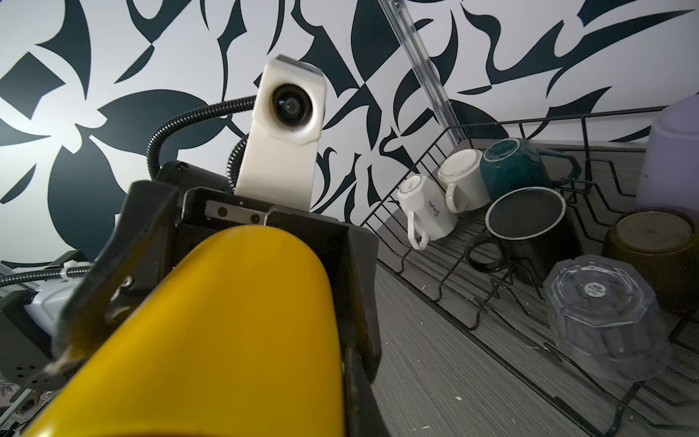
Q: Quick check: how far is the teal mug located at [518, 166] from the surface at [60, 247]?
[A] 1.646 meters
[B] 0.869 meters
A: B
Q: Is the teal mug located at [518, 166] more than 0.2 meters from where the picture was taken?
[A] Yes
[B] No
A: A
Q: Say which is nearer to the lens: the surface at [199, 219] or the surface at [346, 386].
[A] the surface at [199, 219]
[B] the surface at [346, 386]
A: B
Q: If you stretched a string from the surface at [64, 169] straight to the surface at [415, 26], how long would it be?
[A] 1.573 meters
[B] 0.819 meters
A: B
